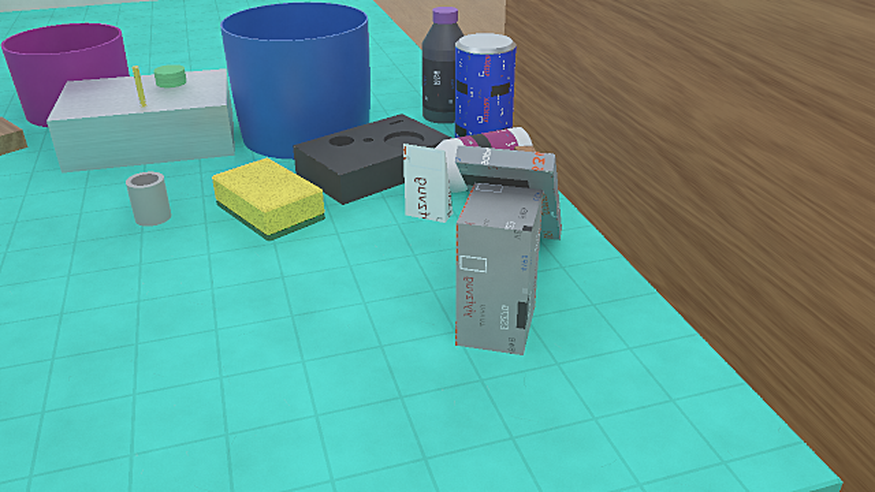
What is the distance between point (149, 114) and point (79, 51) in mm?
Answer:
About 166 mm
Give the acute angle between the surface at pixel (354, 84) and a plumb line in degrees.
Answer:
About 2 degrees
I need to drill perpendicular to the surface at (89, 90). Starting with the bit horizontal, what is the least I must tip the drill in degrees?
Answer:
About 90 degrees
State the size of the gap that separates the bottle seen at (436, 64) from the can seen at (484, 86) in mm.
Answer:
About 40 mm
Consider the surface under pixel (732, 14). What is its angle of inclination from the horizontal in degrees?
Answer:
About 90 degrees
